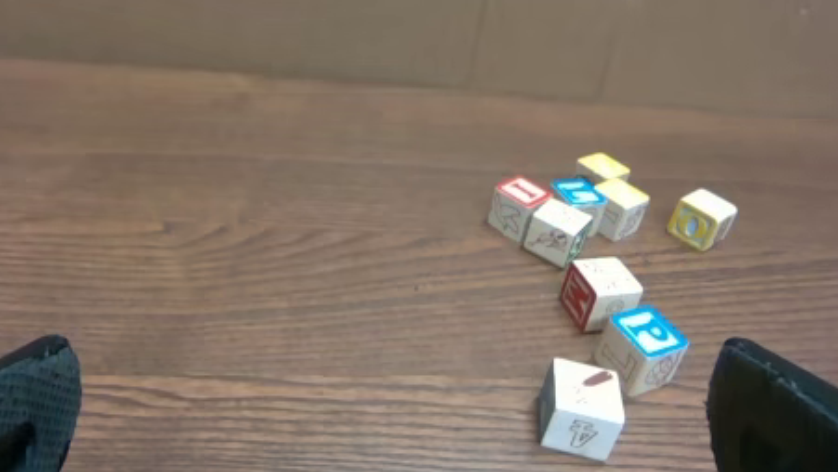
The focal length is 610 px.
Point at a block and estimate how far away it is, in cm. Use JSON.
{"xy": [582, 417], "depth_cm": 26.3}
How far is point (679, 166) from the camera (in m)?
0.542
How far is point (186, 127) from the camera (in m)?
0.497
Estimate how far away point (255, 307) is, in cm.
33.2
